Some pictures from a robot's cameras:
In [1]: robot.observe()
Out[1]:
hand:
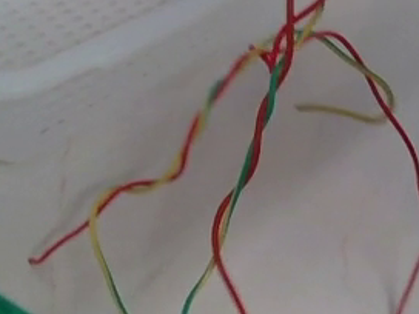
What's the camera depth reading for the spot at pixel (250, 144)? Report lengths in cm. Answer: 39.0 cm
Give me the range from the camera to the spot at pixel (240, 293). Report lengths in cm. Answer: 32.3 cm
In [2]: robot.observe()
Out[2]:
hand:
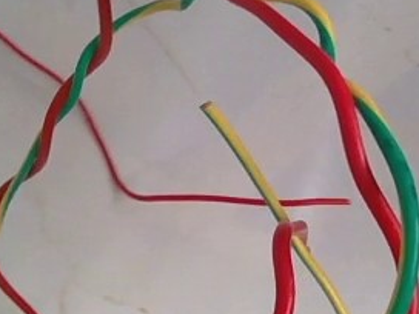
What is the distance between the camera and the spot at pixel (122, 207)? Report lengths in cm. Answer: 28.3 cm
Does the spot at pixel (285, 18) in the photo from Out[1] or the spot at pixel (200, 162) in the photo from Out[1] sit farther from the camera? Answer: The spot at pixel (285, 18) in the photo from Out[1]
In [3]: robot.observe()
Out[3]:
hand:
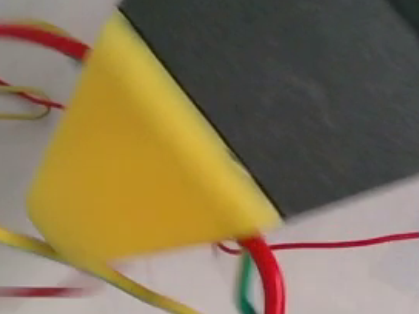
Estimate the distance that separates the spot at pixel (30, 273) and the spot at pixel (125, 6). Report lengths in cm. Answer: 23.4 cm
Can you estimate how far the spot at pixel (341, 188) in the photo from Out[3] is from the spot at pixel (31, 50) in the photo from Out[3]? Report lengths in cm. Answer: 31.4 cm
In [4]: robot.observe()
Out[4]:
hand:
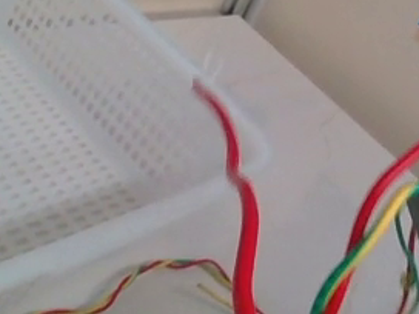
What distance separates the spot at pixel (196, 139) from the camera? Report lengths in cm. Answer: 45.9 cm
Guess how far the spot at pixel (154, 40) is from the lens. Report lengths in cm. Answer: 47.8 cm
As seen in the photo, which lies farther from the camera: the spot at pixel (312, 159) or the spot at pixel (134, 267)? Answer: The spot at pixel (312, 159)
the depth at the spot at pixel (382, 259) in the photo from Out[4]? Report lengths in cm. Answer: 55.3 cm
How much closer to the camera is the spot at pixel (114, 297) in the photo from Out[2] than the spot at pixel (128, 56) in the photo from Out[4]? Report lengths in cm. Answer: 22.9 cm
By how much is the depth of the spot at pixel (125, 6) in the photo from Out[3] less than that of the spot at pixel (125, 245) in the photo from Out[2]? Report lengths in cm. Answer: 19.6 cm
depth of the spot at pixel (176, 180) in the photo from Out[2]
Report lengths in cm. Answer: 30.0 cm
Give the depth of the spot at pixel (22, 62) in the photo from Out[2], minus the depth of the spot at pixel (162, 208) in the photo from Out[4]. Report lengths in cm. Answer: -5.2 cm
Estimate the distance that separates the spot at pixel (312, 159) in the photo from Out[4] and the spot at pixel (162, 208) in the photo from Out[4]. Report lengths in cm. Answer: 31.8 cm
